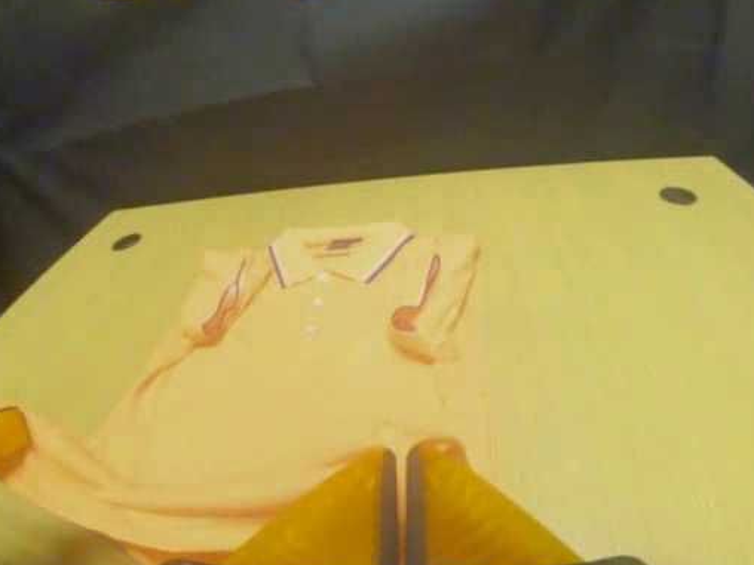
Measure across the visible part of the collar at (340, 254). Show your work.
Real size ≈ 15.3 cm
Edges: (272, 259), (398, 250)
Size in the image = √((398 - 272)² + (259 - 250)²) = 126 px
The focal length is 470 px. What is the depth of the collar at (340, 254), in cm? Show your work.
Distance = focal length · real size / size in the image = 470 · 15.3 / 126 = 57.1 cm
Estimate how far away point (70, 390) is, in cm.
37.8
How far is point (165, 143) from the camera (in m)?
0.763
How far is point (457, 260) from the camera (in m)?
0.479
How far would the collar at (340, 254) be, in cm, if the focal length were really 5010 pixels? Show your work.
Distance = focal length · real size / size in the image = 5010 · 15.3 / 126 = 608.4 cm
